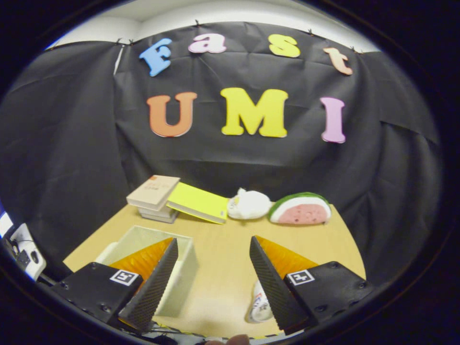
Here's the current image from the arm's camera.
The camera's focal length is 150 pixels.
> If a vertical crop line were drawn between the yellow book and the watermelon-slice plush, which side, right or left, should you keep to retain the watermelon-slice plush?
right
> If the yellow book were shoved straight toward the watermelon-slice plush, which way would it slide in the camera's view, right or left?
right
